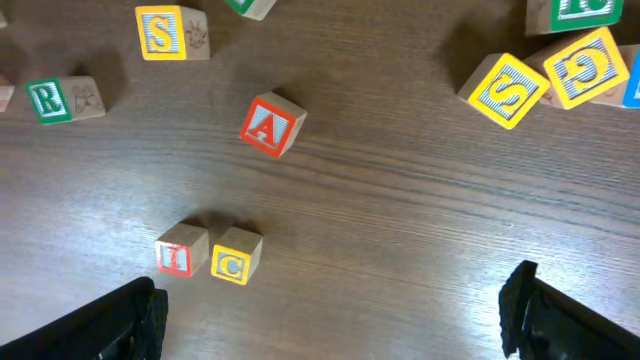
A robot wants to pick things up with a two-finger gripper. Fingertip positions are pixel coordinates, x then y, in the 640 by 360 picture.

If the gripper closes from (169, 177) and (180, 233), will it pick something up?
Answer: No

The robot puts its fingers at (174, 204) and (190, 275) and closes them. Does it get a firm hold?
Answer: Yes

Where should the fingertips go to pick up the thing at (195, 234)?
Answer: [[195, 208], [196, 276]]

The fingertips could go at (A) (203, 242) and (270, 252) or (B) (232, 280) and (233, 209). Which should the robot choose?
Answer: B

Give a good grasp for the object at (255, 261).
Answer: [[248, 289], [249, 207]]

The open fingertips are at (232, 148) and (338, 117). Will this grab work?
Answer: Yes

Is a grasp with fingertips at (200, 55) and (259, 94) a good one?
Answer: No

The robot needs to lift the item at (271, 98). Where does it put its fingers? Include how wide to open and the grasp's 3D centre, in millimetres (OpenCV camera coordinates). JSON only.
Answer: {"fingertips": [[245, 102], [311, 140]], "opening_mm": 53, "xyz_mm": [-27, -40, 227]}

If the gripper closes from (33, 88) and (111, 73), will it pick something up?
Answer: Yes

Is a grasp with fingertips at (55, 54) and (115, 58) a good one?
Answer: No

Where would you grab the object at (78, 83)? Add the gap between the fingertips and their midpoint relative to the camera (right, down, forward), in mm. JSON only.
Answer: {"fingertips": [[61, 58], [104, 132]], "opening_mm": 61, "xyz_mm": [-182, -64, 250]}

